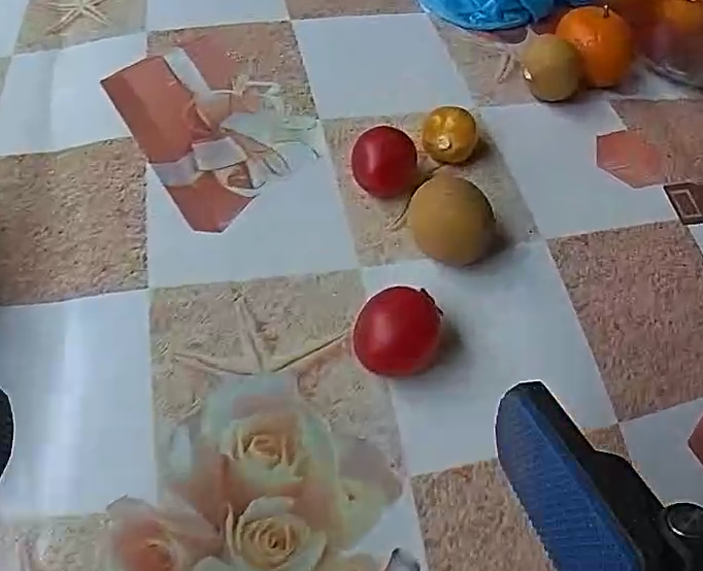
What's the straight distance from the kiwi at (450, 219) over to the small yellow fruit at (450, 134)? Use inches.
~1.7 inches.
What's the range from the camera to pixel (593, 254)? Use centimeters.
~20.5 centimeters.
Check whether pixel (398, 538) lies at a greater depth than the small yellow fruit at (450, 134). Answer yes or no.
No.
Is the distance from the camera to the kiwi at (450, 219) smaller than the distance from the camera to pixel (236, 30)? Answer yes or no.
Yes.
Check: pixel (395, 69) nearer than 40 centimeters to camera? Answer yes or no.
Yes.
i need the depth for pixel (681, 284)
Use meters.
~0.201 meters.
